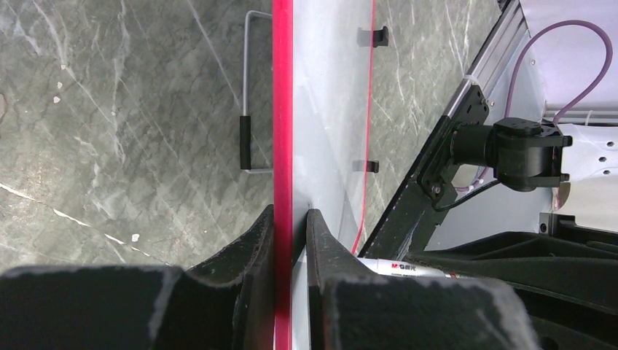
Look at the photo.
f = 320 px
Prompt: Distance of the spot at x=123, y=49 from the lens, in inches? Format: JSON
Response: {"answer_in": 10}

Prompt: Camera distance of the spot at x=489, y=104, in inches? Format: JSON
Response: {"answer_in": 22}

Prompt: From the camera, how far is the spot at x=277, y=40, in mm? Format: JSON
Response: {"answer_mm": 105}

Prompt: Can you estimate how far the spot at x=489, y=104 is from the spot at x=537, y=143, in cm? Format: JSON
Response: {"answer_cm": 19}

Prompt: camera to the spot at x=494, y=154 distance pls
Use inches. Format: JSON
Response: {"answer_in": 17}

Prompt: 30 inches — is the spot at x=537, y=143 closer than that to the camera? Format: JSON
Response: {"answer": true}

